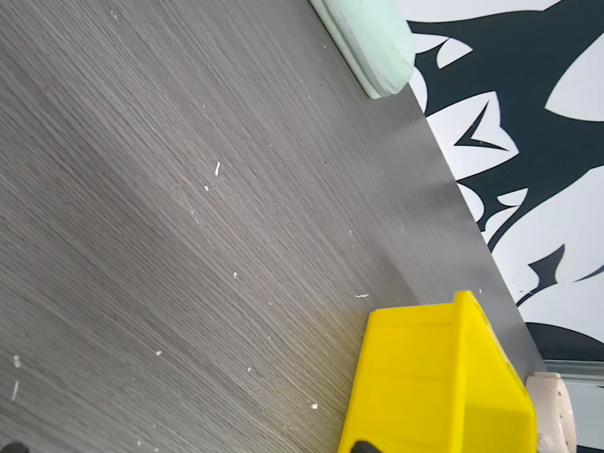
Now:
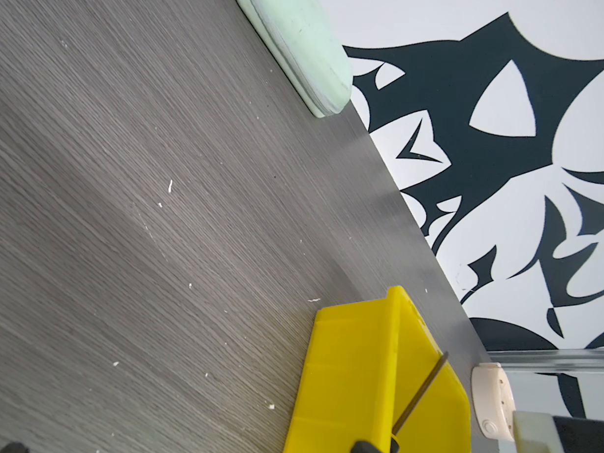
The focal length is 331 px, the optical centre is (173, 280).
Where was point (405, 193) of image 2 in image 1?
[461, 183]
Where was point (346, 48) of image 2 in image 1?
[409, 22]
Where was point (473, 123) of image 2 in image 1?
[549, 107]
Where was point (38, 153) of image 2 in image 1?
[85, 130]
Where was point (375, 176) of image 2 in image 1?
[430, 164]
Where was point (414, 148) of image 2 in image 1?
[476, 134]
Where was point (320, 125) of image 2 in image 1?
[373, 107]
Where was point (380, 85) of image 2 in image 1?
[441, 63]
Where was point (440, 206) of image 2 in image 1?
[502, 199]
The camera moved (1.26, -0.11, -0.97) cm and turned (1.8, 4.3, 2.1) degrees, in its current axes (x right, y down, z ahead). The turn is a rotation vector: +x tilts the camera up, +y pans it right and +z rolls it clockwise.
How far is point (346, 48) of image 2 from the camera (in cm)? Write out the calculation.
Match in image 1: (409, 22)
Lens distortion: small, but non-square pixels can throw off triangulation
Depth: about 47.9 cm
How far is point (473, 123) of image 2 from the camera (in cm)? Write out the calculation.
Match in image 1: (549, 107)
Lens distortion: small, but non-square pixels can throw off triangulation
Depth: about 49.2 cm
